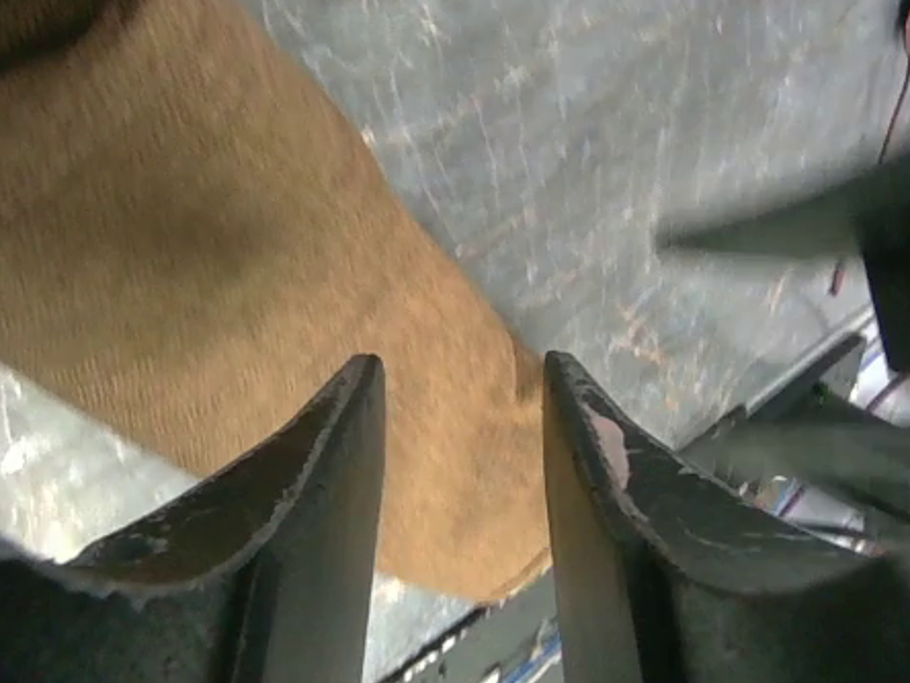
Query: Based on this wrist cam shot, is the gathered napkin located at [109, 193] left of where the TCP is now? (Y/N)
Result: Y
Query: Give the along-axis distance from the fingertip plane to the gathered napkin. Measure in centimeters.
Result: 1.9
